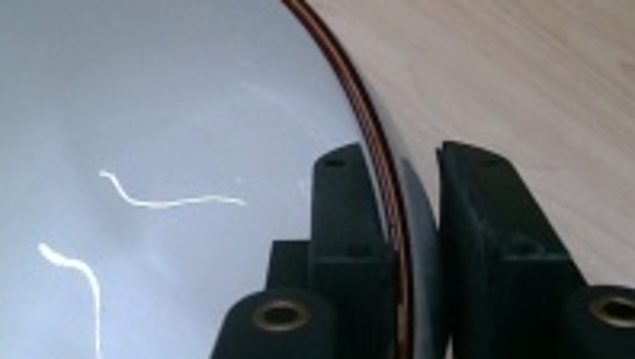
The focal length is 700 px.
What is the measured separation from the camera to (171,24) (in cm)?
14.2

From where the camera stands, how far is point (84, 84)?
0.163 meters

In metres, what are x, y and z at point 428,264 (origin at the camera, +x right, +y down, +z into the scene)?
(0.014, 0.011, 0.088)

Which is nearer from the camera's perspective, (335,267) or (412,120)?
(335,267)

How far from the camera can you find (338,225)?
0.082 meters

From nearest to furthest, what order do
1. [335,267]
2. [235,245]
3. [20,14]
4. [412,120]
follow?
[335,267], [20,14], [235,245], [412,120]

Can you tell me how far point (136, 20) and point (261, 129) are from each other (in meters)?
0.037

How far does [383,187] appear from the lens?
0.086m

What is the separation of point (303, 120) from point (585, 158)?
0.174 metres

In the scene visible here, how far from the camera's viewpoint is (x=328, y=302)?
7.2cm

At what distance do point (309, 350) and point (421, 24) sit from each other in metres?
0.265

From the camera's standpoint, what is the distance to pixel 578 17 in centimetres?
30.7

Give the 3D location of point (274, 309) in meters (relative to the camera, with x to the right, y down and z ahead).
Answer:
(-0.004, 0.013, 0.072)

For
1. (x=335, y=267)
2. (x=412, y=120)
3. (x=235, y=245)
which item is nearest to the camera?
(x=335, y=267)

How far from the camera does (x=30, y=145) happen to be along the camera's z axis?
170mm

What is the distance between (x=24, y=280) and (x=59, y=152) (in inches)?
1.33

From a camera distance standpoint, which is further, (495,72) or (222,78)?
(495,72)

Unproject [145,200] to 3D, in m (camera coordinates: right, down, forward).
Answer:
(-0.042, 0.005, 0.176)

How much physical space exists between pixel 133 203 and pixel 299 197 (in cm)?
4.4

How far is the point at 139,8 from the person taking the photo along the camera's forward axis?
0.138 metres

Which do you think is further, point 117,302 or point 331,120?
point 117,302

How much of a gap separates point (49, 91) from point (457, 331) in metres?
0.117

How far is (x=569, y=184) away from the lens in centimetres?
28.0
